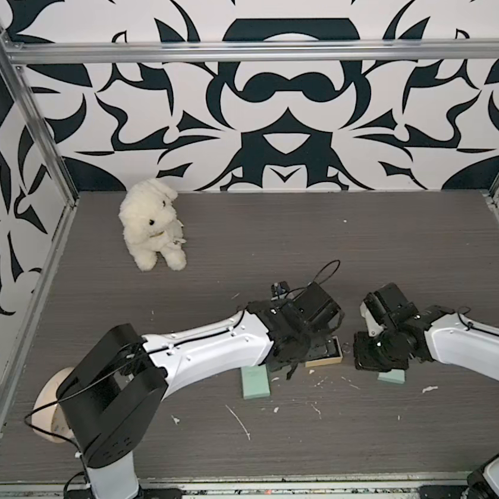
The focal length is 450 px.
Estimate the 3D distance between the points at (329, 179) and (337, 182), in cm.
3.2
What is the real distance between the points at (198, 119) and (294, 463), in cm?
78.2
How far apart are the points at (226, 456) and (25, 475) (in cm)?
35.8
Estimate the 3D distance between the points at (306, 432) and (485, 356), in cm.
40.7
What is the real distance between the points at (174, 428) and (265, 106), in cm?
72.8
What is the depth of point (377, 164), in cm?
121.0
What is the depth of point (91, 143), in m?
1.143
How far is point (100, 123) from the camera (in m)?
1.095
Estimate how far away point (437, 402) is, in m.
0.885
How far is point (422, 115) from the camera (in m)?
1.093
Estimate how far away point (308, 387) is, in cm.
89.8
